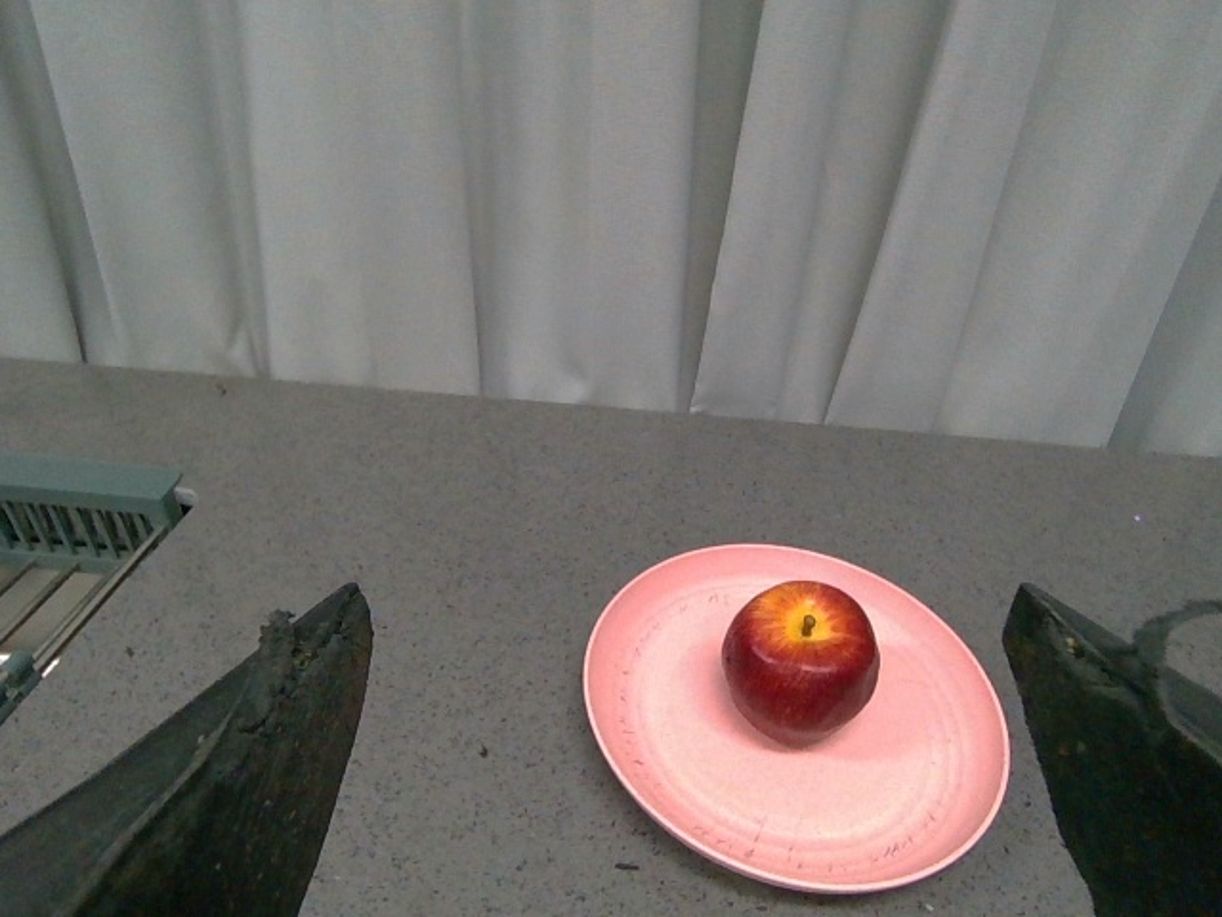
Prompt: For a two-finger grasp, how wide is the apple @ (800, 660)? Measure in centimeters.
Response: 8.1 cm.

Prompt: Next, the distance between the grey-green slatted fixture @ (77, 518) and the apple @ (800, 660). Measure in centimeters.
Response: 56.4 cm.

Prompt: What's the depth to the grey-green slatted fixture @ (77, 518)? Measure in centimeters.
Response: 59.7 cm.

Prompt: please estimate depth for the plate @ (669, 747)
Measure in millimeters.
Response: 405 mm.

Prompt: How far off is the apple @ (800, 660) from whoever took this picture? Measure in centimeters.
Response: 37.4 cm.

